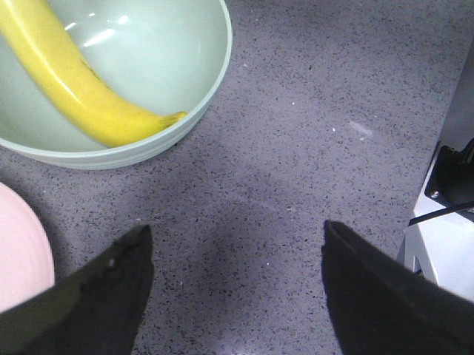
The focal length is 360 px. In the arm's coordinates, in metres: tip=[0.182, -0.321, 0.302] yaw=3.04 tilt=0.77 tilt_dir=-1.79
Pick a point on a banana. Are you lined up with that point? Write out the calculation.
Banana: at (35, 33)
Where the gripper would land, going straight down: (200, 297)
Error right in the image ≈ -0.129 m
Error up in the image ≈ 0.166 m
Image right, in the arm's axes = (cos(yaw), sin(yaw)) = (cos(3.04), sin(3.04)) = (-0.995, 0.101)
Image up, in the arm's axes = (-sin(yaw), cos(yaw)) = (-0.101, -0.995)
Move = error right × image right + error up × image up = -0.129 × (-0.995, 0.101) + 0.166 × (-0.101, -0.995) = (0.112, -0.178) m
Goal = tip + move = (0.182, -0.321) + (0.112, -0.178) = (0.294, -0.499) m
Distance to move = √(0.112² + (-0.178)²) = 0.210 m
Lined up (within 0.02 m)? 0.210 ≥ 0.02, so no
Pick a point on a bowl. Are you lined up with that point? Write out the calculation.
Bowl: at (160, 52)
Where the gripper would land, going straight down: (200, 297)
Error right in the image ≈ -0.050 m
Error up in the image ≈ 0.209 m
Image right, in the arm's axes = (cos(yaw), sin(yaw)) = (cos(3.04), sin(3.04)) = (-0.995, 0.101)
Image up, in the arm's axes = (-sin(yaw), cos(yaw)) = (-0.101, -0.995)
Move = error right × image right + error up × image up = -0.050 × (-0.995, 0.101) + 0.209 × (-0.101, -0.995) = (0.029, -0.213) m
Goal = tip + move = (0.182, -0.321) + (0.029, -0.213) = (0.211, -0.534) m
Distance to move = √(0.029² + (-0.213)²) = 0.215 m
Lined up (within 0.02 m)? 0.215 ≥ 0.02, so no
